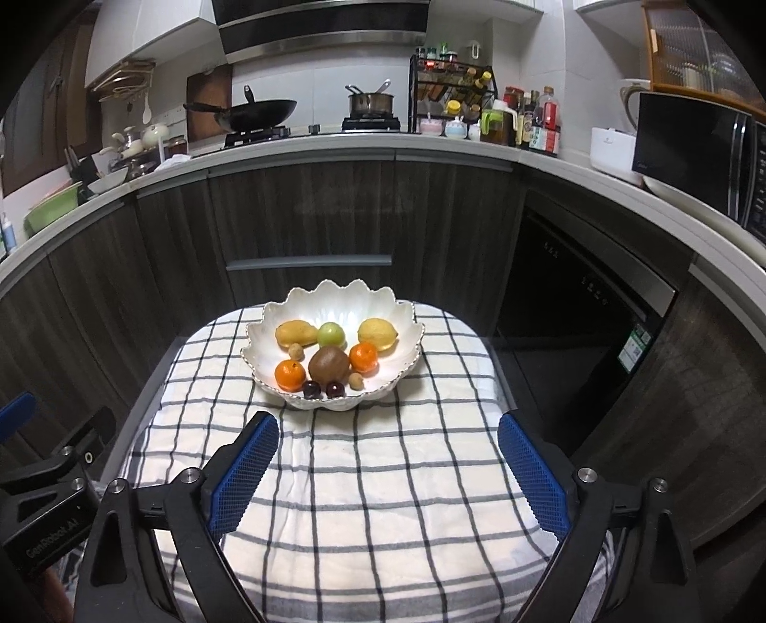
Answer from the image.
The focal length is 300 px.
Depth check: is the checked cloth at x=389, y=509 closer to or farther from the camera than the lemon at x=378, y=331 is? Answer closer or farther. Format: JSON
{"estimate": "closer"}
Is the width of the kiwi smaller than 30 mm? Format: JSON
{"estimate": false}
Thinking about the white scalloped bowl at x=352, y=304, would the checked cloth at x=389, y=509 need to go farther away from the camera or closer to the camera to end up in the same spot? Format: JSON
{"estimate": "farther"}
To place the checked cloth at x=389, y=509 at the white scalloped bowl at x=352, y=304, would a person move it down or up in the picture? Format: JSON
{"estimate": "up"}
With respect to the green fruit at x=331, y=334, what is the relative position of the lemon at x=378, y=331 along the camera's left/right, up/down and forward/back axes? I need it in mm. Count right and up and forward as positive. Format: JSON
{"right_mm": 79, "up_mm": 4, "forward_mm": -11}
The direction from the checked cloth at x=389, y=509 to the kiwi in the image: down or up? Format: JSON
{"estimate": "up"}
